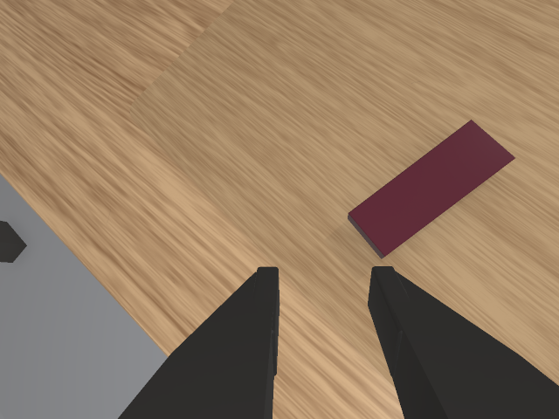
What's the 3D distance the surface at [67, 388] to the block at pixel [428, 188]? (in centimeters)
141.9

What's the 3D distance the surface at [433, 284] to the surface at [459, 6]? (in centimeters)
18.9

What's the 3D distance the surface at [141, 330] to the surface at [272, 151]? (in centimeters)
111.8

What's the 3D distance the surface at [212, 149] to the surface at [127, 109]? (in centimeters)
8.8

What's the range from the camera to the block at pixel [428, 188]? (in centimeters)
16.9

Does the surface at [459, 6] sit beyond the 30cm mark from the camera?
No.

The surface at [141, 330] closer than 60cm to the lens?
No.

